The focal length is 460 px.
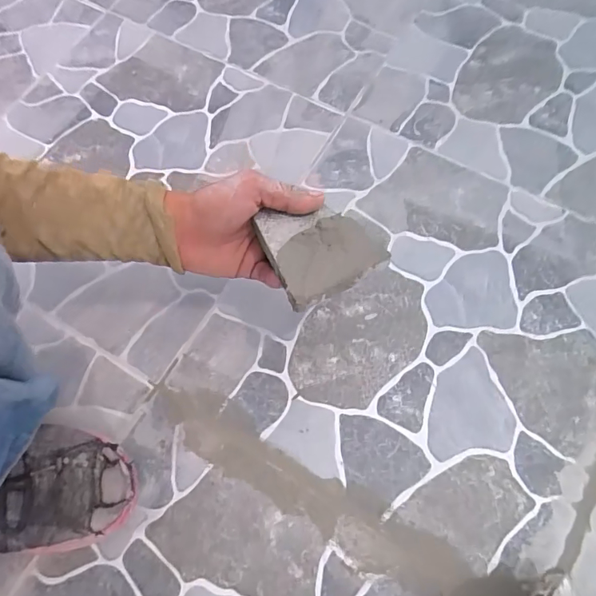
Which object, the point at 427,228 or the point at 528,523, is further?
the point at 427,228

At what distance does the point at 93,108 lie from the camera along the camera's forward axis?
59.8 cm

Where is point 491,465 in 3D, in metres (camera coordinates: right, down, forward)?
(0.181, 0.157, 0.432)

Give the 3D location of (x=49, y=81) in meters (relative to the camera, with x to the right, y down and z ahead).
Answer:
(-0.340, -0.296, 0.615)

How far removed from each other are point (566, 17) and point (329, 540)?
737mm

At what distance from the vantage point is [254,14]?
0.64 metres

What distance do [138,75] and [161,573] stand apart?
1.934 feet

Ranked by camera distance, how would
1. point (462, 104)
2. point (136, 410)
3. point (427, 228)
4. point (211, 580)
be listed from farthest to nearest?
point (462, 104) > point (427, 228) > point (136, 410) > point (211, 580)

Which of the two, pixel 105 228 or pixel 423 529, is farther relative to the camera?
pixel 423 529

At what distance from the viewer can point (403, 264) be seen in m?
0.50

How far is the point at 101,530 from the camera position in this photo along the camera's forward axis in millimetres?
399

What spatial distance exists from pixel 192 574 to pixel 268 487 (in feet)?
0.32

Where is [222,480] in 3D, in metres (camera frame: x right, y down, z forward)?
(-0.071, 0.172, 0.432)

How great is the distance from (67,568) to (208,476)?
145 mm

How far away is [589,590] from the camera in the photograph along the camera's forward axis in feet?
1.29

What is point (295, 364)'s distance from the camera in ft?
1.54

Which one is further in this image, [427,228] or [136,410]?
[427,228]

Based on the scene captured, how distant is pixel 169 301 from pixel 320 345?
17.4cm

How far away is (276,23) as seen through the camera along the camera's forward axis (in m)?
0.63

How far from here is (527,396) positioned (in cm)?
45.3

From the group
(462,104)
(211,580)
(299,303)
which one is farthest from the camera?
(462,104)

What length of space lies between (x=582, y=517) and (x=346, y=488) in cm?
21.0

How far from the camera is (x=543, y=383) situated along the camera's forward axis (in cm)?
45.7
